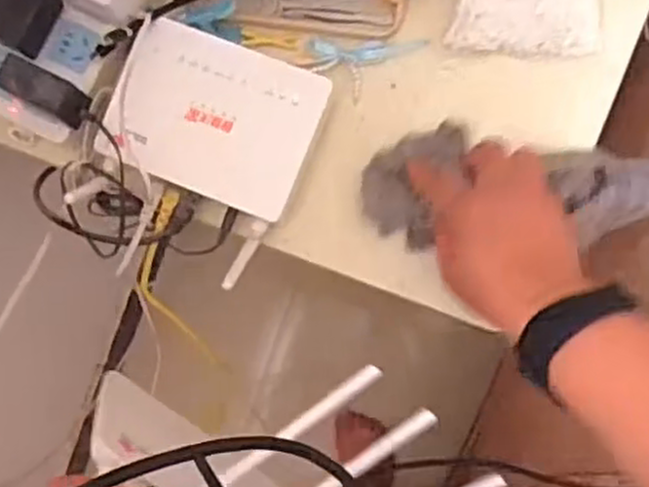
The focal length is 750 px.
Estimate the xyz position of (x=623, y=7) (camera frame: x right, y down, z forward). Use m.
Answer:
(0.209, -0.166, 0.567)

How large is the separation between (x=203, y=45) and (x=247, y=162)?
0.089 m

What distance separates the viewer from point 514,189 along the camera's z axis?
19.48 inches

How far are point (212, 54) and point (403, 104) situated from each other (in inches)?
5.76

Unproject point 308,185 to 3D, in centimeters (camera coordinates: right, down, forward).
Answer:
(-1.4, -4.4, 57.8)

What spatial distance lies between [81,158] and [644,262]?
0.639m

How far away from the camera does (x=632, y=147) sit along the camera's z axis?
0.907 m

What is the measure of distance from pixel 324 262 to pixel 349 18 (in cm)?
18.2

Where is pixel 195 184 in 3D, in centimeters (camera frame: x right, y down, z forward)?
(-9.4, -4.3, 54.1)

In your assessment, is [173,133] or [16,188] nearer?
[173,133]

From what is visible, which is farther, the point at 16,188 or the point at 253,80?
the point at 16,188

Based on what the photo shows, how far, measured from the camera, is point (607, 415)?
389mm

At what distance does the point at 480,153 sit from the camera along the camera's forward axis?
51.2cm

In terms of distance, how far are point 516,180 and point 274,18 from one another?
0.725 feet

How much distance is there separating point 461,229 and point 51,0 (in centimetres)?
32.9

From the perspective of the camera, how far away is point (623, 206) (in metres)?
0.557

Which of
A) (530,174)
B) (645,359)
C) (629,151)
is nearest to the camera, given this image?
(645,359)

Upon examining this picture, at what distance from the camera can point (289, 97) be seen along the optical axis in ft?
1.779

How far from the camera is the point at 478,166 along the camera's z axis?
0.512 m

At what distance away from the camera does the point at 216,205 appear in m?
0.551

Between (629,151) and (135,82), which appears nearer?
(135,82)

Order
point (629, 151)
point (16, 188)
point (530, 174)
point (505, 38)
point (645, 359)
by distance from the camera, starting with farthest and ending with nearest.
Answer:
point (629, 151), point (16, 188), point (505, 38), point (530, 174), point (645, 359)

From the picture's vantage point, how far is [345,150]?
57.9cm
